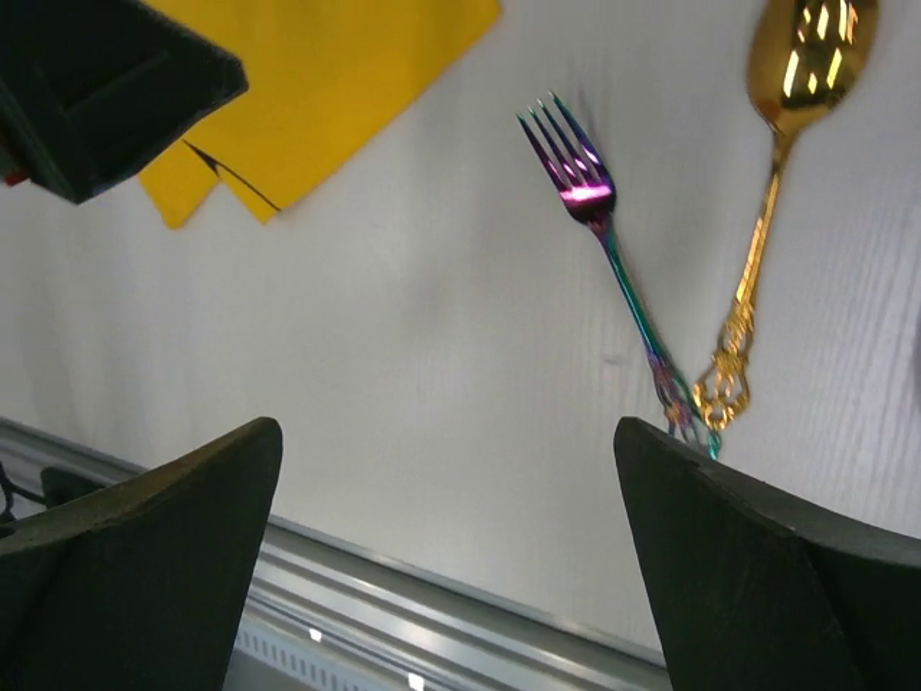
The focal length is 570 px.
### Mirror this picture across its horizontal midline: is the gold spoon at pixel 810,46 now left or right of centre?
right

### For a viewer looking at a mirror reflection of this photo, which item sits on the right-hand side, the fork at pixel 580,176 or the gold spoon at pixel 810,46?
the fork

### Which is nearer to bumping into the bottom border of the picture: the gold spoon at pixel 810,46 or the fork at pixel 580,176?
the fork

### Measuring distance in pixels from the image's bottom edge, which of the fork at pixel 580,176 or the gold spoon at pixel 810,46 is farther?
the gold spoon

